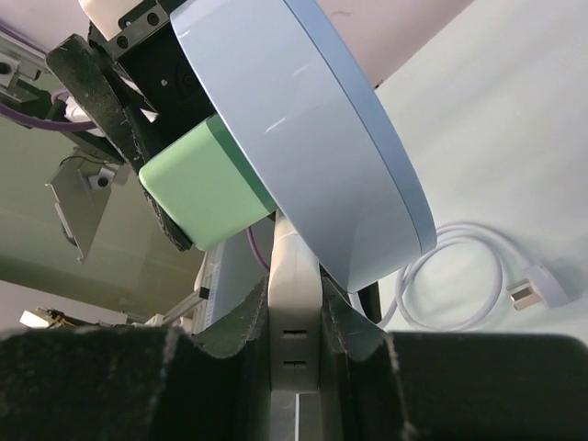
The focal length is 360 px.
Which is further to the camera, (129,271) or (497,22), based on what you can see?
(129,271)

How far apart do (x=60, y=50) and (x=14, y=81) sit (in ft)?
2.152

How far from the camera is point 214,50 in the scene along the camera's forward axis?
9.9 centimetres

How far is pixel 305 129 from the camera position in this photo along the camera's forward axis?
0.098m

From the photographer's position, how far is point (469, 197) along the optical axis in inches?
15.01

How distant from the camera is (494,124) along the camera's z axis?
38.7 centimetres

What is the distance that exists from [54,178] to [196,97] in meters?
0.622

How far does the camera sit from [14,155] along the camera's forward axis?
1.174m

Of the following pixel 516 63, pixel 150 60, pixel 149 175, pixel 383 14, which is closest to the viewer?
pixel 149 175

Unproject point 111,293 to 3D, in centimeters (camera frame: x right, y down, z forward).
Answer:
(-86.5, 32.7, 165.3)

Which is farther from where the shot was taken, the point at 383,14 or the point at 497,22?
the point at 383,14

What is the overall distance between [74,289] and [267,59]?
1829 millimetres

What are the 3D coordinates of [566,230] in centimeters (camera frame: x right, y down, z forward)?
(22.3, 0.6, 29.5)

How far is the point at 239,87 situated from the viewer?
3.86 inches

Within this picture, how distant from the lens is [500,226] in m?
0.342

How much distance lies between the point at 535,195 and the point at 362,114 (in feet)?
0.995

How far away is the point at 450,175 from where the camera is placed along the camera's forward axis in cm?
41.2

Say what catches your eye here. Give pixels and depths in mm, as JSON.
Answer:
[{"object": "white plug", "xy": [294, 377], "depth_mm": 121}]
